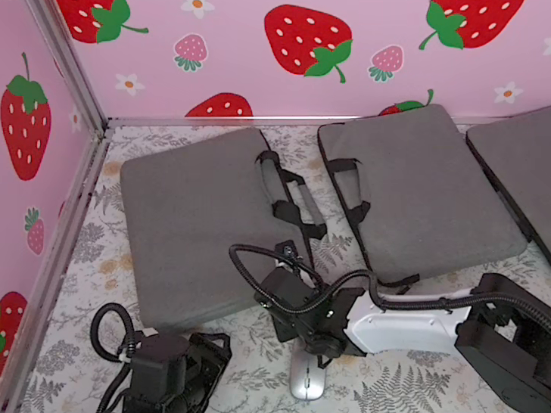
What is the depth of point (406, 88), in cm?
121.5
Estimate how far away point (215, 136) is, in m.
1.210
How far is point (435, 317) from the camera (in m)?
0.583
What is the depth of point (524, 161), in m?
1.143
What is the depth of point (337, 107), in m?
1.237
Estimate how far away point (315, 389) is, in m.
0.858
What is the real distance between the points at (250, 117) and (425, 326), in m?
0.796
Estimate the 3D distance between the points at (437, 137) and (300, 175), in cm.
30.5
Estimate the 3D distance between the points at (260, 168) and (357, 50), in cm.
31.9
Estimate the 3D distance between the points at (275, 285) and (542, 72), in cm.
77.5
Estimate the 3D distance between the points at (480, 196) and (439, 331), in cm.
55.2
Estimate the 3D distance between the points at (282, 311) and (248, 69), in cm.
61.6
